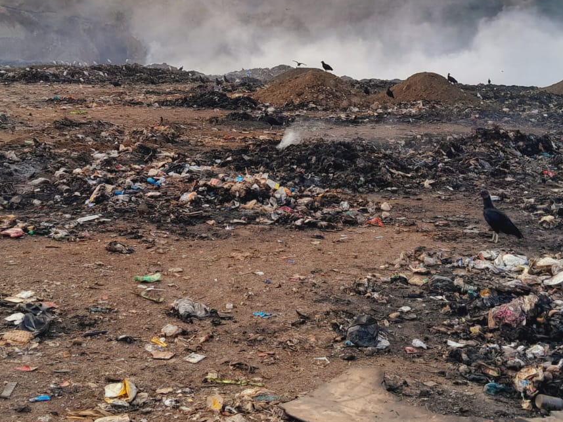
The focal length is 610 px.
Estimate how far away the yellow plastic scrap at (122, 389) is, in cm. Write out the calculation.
Edges: (104, 390), (136, 390)
True size: about 18.1 cm
Size in the image = 136 - 104 = 32 px
Depth = focal length * true size / size in the image = 610 * 18.1 / 32 = 345.0 cm
